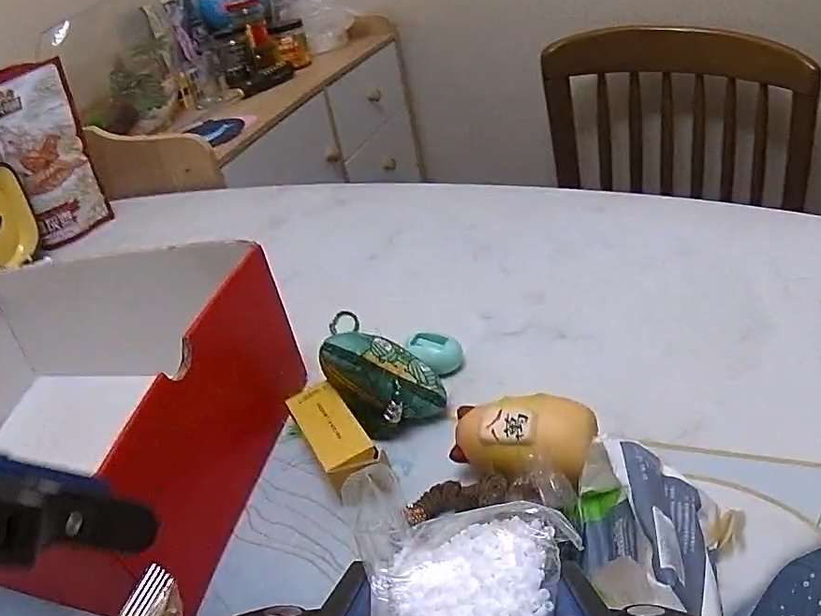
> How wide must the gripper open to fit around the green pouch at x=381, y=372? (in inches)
1.9 inches
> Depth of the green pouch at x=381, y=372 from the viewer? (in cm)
39.8 centimeters
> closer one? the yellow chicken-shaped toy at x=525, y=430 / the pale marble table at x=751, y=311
The yellow chicken-shaped toy
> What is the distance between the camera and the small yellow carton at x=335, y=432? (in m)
0.388 meters
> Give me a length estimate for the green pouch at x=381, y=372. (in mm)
76 millimeters
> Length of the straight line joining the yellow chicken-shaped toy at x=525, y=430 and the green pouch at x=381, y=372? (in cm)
9.8 centimeters
